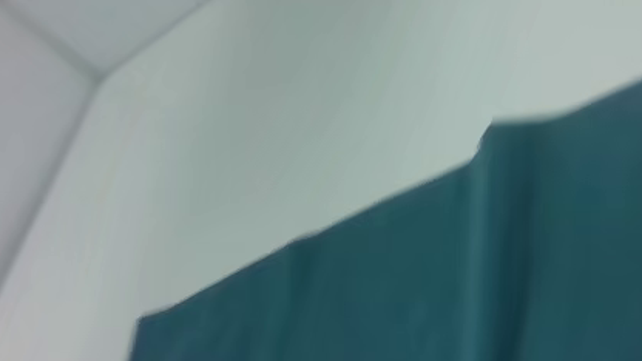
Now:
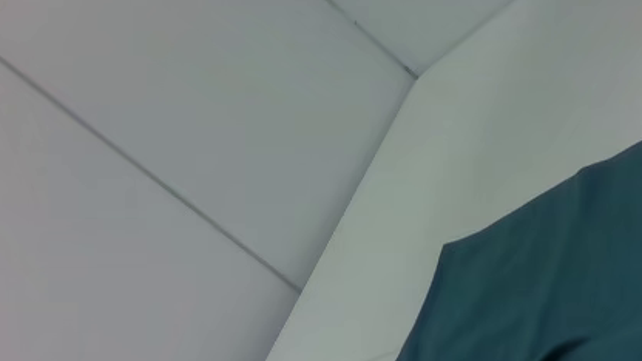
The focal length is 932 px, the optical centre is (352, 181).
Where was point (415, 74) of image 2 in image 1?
[101, 76]
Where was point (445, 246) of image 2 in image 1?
[140, 320]
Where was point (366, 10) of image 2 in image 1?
[36, 2]
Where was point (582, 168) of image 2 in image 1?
[290, 242]
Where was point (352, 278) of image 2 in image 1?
[31, 339]
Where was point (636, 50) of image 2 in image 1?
[340, 95]
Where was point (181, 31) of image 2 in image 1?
out of view
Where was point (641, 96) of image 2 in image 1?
[348, 156]
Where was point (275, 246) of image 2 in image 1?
out of view
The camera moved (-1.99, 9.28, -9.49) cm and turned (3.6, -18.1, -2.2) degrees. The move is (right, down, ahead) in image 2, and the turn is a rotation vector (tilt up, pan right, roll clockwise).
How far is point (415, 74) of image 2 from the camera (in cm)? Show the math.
In image 1: (101, 76)
Lens distortion: small
With the camera's turn undone = (101, 76) rotated by (-3.6, 18.1, 2.2) degrees = (405, 134)
Disparity in y = 134 - 74 = 60 px
Pixels from centre = 134 - 181 = -47 px
Depth = (focal length · move down - pixels from centre · move ahead) / disparity = (932 · 9.28 - (-47) · (-9.49)) / 60 = (8648.96 - 446.03) / 60 = 8202.93 / 60 = 136.7 cm
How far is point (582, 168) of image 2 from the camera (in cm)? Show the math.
In image 1: (290, 242)
Lens distortion: small
With the camera's turn undone = (290, 242) rotated by (-3.6, 18.1, 2.2) degrees = (586, 308)
Disparity in y = 308 - 168 = 140 px
Pixels from centre = 308 - 181 = 127 px
Depth = (focal length · move down - pixels from centre · move ahead) / disparity = (932 · 9.28 - 127 · (-9.49)) / 140 = (8648.96 - (-1205.23)) / 140 = 9854.19 / 140 = 70.4 cm
